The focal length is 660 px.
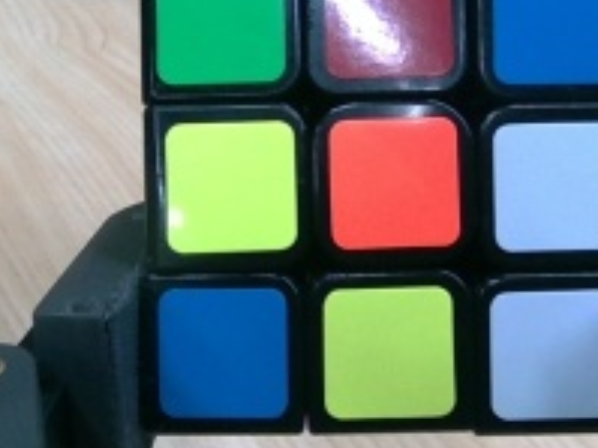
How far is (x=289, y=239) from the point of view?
0.250ft

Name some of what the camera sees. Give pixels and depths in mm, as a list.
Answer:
- multicoloured puzzle cube (389, 184): 75 mm

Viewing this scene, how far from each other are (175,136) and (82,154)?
0.758 feet

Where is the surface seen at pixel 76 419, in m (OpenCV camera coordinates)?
(-0.024, 0.021, 0.071)

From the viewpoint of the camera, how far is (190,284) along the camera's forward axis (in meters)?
0.077

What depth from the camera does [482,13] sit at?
7.3 centimetres

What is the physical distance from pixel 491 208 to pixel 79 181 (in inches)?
9.04

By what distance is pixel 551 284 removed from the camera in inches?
2.99

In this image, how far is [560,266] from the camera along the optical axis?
7.6 centimetres

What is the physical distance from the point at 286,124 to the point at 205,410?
0.035 metres

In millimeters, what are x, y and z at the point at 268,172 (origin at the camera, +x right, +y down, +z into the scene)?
(-3, -6, 75)

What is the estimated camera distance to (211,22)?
0.244 ft

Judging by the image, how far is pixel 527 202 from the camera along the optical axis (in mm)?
75

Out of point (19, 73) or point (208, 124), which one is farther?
point (19, 73)

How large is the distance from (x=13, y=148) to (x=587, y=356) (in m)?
0.262

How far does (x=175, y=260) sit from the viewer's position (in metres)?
0.077
